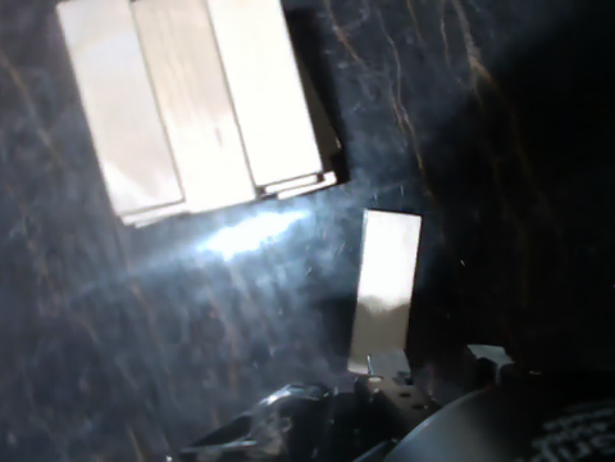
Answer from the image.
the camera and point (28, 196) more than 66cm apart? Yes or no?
No.
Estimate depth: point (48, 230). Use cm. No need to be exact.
28cm from the camera.
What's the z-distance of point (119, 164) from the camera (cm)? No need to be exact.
It's roughly 21cm from the lens.
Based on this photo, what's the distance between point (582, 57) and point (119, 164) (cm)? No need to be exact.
I get 21cm.
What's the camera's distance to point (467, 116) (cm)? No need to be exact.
That's 27cm.
